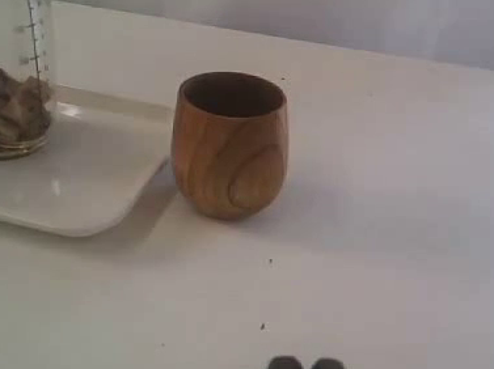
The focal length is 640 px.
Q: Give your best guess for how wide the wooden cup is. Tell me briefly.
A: About 71 mm, judging by the image.
